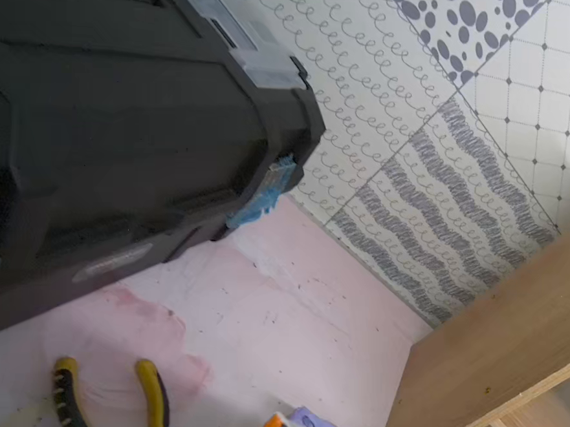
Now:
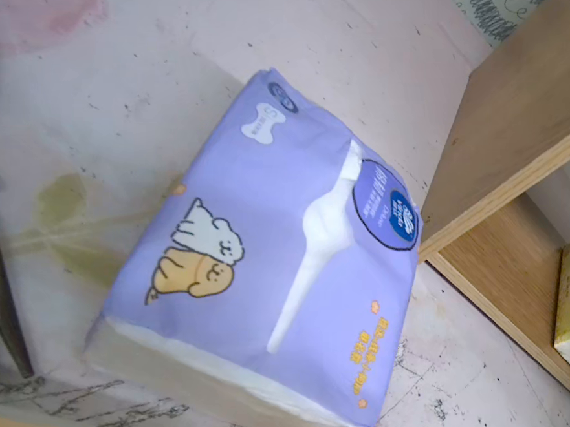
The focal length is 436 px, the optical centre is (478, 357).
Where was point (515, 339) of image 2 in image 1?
out of view
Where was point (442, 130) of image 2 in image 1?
[392, 393]
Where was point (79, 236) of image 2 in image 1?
out of view
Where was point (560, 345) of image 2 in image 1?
out of view
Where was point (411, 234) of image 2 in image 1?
out of view
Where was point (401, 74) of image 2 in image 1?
[366, 362]
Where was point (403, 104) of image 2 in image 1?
[367, 382]
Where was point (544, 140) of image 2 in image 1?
out of view
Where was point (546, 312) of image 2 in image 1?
out of view
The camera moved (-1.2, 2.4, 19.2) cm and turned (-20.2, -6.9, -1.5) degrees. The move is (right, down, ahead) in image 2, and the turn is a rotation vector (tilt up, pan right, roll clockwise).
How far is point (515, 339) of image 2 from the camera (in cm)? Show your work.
Match in image 1: out of view, so can't triangulate
Estimated depth: about 36.0 cm
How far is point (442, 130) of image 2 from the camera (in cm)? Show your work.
Match in image 1: (392, 393)
Lens distortion: small, but non-square pixels can throw off triangulation
Estimated depth: about 38.8 cm
